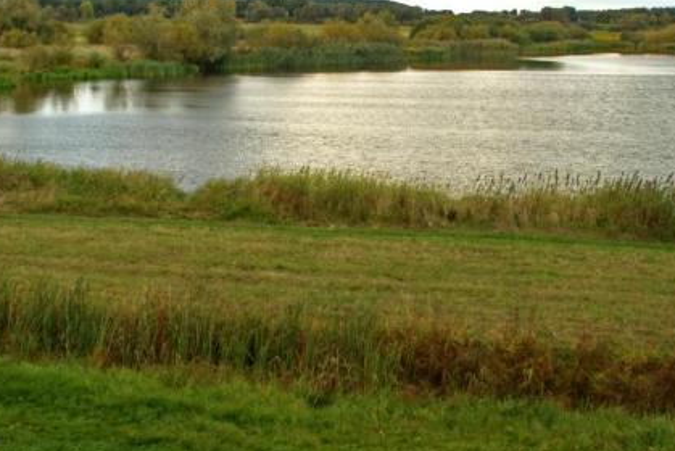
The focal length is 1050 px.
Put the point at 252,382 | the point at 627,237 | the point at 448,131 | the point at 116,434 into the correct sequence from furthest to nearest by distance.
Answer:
the point at 448,131 > the point at 627,237 > the point at 252,382 > the point at 116,434

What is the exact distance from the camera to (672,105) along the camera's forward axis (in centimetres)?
5281

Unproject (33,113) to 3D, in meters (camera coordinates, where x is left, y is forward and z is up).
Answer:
(15.58, 52.34, 5.73)

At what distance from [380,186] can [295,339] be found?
38.7 feet

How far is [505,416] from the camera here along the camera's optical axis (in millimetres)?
8823

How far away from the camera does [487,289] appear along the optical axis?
48.8 ft

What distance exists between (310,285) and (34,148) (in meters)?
25.2

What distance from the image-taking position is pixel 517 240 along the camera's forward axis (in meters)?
19.1

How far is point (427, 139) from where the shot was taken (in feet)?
127

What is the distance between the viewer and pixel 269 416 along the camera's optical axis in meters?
8.27

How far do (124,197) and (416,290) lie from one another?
9437 millimetres

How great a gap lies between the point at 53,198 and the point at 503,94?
43251mm

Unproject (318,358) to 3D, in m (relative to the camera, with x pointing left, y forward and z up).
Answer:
(0.20, 9.97, -1.26)

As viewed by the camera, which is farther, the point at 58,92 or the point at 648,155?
the point at 58,92

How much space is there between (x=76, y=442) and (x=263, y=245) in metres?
10.6

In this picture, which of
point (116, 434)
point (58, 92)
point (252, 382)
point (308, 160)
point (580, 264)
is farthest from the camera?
point (58, 92)

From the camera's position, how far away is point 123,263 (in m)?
15.9

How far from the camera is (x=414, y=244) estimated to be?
60.1 ft

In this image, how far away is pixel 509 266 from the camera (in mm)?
16552

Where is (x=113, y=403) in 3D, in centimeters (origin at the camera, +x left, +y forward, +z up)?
(179, 823, -142)

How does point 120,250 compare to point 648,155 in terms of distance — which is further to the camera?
point 648,155

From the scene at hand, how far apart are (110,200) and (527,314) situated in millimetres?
11277

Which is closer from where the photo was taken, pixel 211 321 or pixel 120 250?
pixel 211 321
